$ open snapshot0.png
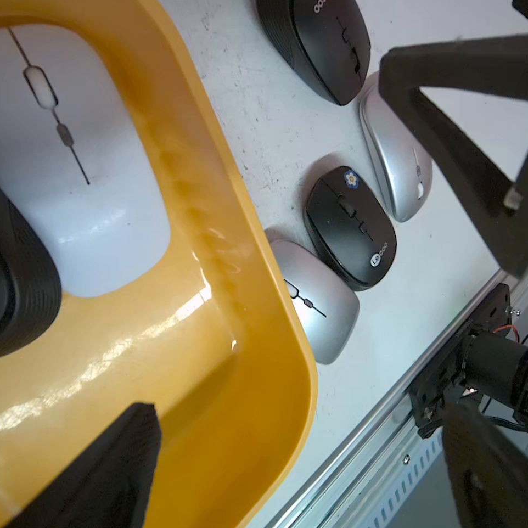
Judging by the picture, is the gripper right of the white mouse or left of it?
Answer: right
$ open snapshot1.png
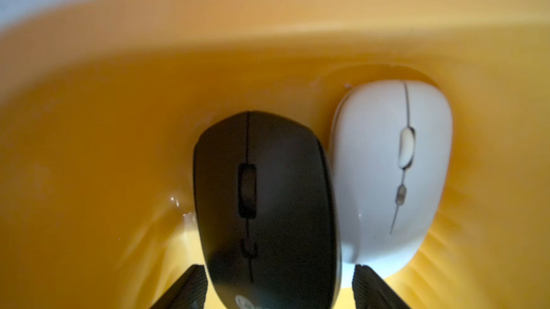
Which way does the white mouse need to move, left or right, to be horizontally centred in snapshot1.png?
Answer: left
